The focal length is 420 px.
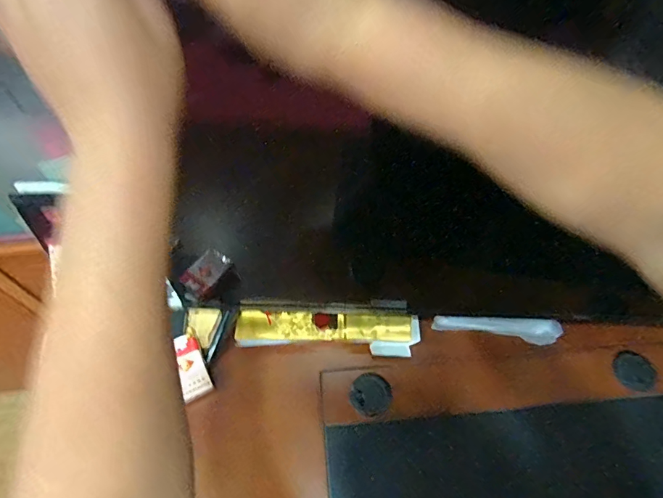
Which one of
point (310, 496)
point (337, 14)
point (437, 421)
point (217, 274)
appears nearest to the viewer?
point (337, 14)

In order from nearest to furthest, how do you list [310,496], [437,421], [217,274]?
[310,496]
[437,421]
[217,274]

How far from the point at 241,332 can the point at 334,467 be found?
247 mm

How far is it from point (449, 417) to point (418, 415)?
0.05 m

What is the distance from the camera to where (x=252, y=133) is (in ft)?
2.50

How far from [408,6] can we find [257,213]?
23.80 inches

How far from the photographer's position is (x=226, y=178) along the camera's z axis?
77.6 centimetres

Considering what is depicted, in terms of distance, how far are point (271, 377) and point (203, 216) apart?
314 millimetres

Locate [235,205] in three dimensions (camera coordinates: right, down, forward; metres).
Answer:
(-0.180, -0.081, 0.789)

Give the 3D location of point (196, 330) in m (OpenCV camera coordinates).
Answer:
(-0.223, 0.135, 0.698)

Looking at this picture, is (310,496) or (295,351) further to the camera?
(295,351)

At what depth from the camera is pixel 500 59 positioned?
226 mm

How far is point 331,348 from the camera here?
0.69 metres

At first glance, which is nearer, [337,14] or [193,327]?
[337,14]

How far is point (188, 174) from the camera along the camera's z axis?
755 millimetres

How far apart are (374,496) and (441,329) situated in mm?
271

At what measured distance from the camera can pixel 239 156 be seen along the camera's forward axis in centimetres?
77.2

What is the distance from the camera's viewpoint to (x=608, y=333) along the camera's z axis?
67.8cm

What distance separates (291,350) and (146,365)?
0.49 m

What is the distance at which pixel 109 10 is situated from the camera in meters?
0.20

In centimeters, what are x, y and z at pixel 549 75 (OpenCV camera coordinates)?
(11.5, -9.1, 22.2)

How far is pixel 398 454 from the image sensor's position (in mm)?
634

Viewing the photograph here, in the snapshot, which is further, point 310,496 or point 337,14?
point 310,496
